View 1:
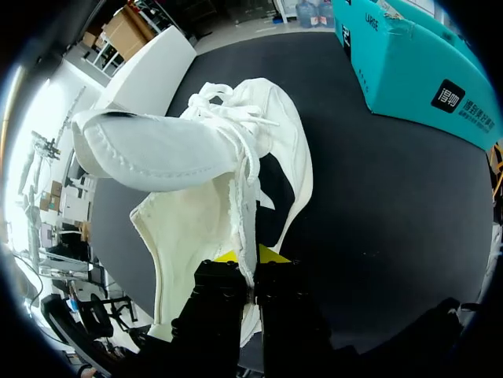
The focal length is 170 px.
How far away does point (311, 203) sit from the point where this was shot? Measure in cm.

about 18.1 centimeters

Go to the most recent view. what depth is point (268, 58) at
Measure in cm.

about 27.4 centimeters

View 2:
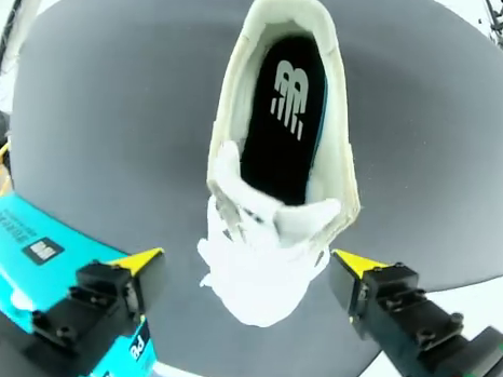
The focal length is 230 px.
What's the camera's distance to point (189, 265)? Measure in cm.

about 26.1 centimeters

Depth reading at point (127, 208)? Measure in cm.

about 25.2 centimeters

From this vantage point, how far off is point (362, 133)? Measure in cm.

about 20.1 centimeters

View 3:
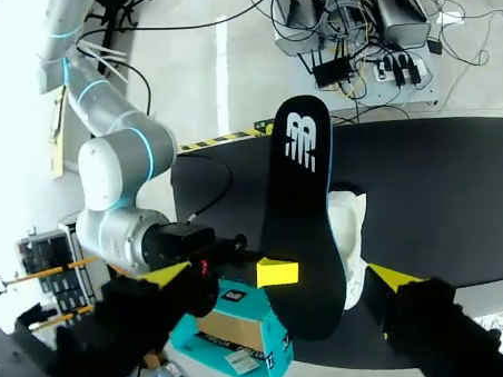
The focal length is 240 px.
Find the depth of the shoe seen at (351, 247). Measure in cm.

about 41.7 centimeters

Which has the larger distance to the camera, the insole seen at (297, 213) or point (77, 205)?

point (77, 205)

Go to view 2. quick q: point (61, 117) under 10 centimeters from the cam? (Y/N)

N

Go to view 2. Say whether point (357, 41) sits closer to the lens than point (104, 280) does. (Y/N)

N

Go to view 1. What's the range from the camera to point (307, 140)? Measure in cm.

about 20.2 centimeters

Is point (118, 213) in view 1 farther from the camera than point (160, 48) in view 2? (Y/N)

Y

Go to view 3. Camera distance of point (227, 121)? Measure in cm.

about 157.3 centimeters

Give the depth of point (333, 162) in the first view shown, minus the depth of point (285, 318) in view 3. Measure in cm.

-4.7 centimeters

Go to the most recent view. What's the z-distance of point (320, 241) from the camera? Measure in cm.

about 20.3 centimeters

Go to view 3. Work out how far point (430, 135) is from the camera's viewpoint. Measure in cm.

about 38.1 centimeters

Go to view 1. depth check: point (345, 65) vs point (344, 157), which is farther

point (345, 65)

